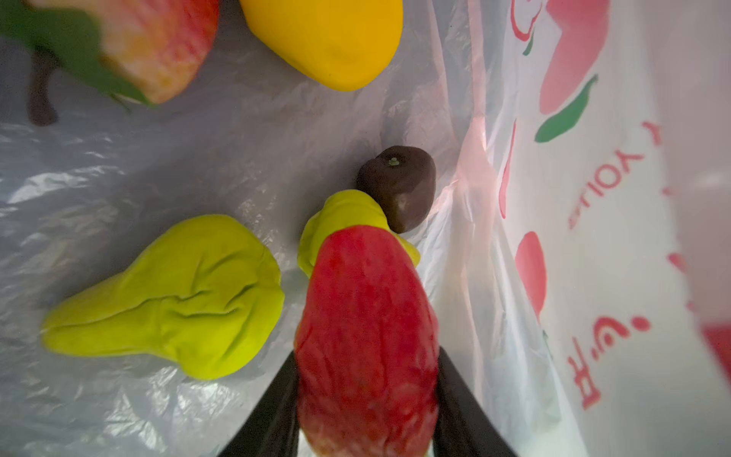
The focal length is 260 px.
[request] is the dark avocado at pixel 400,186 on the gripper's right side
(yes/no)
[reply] Yes.
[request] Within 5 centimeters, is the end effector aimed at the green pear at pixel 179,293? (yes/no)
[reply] No.
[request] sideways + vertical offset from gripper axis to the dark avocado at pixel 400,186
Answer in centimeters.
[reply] Right: 2.5 centimeters, up: 3.3 centimeters.
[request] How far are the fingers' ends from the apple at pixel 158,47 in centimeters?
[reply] 11.9 centimeters.
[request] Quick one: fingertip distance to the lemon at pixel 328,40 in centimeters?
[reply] 12.2 centimeters.
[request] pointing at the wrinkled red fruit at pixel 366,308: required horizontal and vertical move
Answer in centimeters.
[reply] Right: 0.1 centimeters, up: 3.2 centimeters.
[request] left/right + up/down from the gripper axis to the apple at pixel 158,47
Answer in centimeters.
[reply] Left: 6.2 centimeters, up: 9.8 centimeters.
